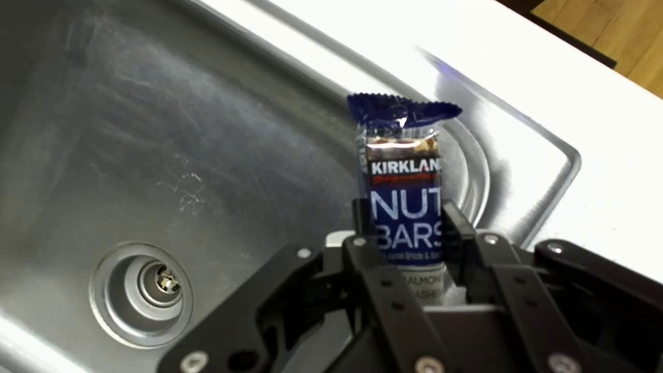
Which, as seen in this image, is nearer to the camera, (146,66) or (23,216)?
(146,66)

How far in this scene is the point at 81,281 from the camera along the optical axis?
0.41 metres

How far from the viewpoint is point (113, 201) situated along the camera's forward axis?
1.263 ft

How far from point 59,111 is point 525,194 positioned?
16.45 inches

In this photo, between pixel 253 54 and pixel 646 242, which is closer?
pixel 646 242

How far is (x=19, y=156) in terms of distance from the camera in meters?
0.38

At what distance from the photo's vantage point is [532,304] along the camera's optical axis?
0.287ft

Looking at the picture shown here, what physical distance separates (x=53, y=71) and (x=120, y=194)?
0.13 m

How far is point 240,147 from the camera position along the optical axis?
358 mm

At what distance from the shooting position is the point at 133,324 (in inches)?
16.66

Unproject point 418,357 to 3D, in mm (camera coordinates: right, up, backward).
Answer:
(16, -33, -71)

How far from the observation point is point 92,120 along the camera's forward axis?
1.220ft

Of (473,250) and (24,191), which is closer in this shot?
(473,250)

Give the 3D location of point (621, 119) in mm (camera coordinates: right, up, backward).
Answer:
(151, 33, -199)

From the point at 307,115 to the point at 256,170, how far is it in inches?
2.84

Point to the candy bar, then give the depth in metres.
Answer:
(404, 192), 0.154 metres

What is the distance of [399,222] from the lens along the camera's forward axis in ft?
0.51

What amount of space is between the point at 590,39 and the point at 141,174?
107.9cm
